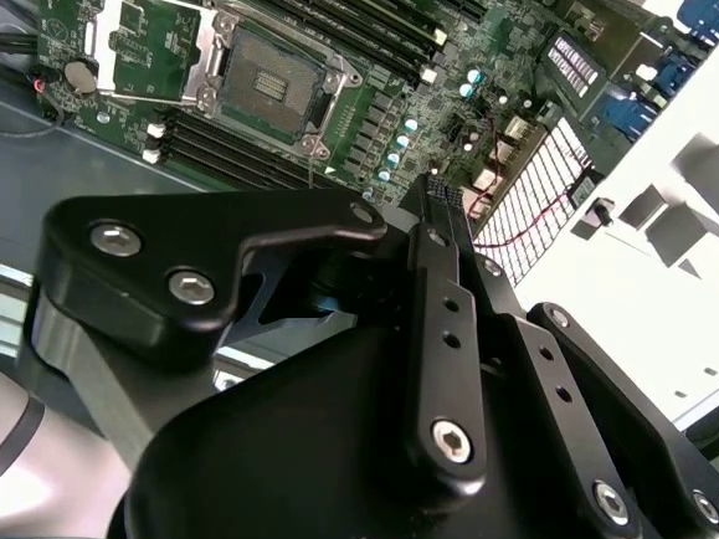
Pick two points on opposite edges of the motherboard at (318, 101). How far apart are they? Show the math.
Physical size ≈ 31.8 cm
Edge pixels: (57, 101), (532, 101)
Size in the image = 532 - 57 = 475 px
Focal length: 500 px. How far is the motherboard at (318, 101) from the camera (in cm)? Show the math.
Distance = focal length × physical size / size in the image = 500 × 31.8 / 475 = 33.5 cm
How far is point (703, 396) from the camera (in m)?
0.51
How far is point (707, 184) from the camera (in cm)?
33.9
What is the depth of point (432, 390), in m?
0.07
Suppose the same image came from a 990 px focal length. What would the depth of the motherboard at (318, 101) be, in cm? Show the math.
Distance = focal length × physical size / size in the image = 990 × 31.8 / 475 = 66.3 cm
